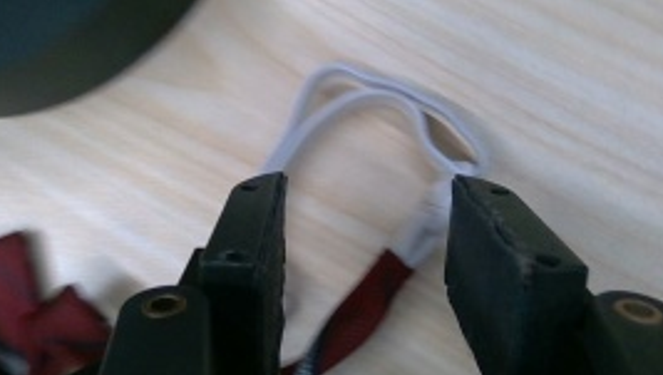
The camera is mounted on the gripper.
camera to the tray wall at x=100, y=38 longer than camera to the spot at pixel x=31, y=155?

no

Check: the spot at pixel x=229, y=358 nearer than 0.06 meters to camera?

no

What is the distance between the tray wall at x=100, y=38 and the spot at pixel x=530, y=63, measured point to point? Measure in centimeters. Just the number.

10.8

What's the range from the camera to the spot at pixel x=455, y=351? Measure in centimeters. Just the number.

13.3

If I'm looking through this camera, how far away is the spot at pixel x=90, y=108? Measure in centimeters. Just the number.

15.2

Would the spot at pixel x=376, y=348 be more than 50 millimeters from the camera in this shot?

yes

